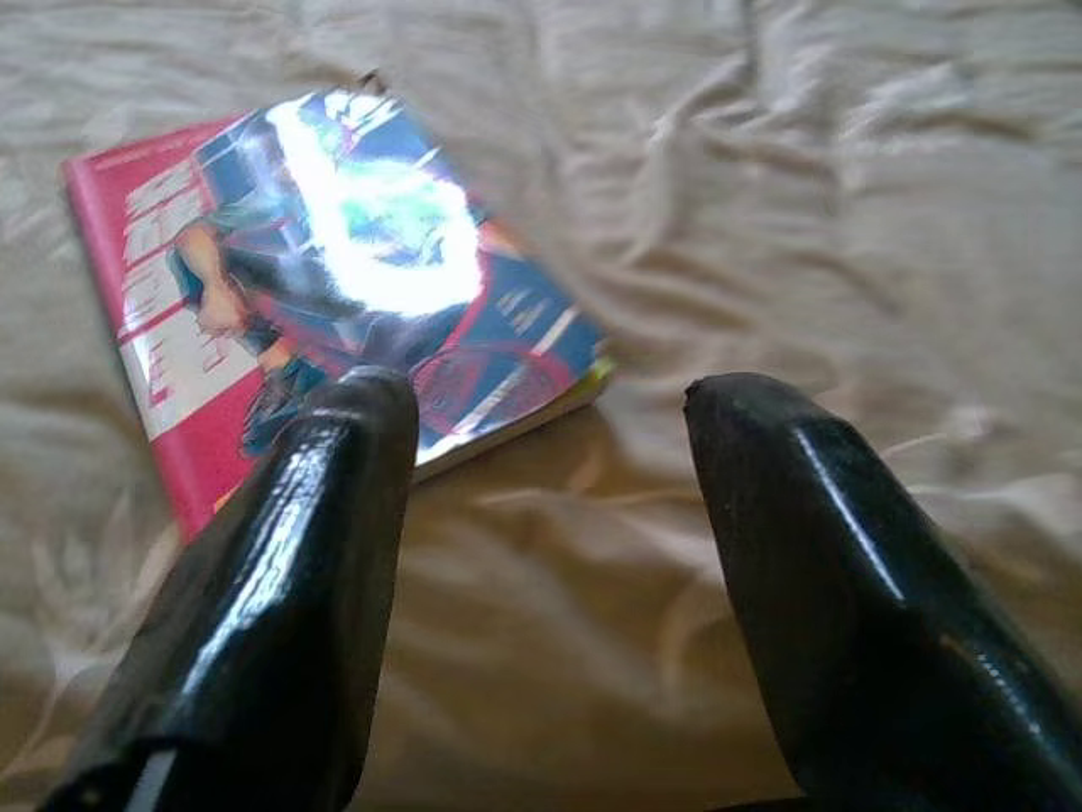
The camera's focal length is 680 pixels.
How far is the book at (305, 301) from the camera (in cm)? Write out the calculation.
Actual span: about 14.7 cm
Edge pixels: (121, 352), (517, 244)
Apparent span = sqrt((517 - 121)^2 + (352 - 244)^2) = 410 px
Depth = focal length * actual span / apparent span = 680 * 14.7 / 410 = 24.4 cm
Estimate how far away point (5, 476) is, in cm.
21.2
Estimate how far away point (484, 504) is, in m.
0.220
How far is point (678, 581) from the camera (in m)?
0.219
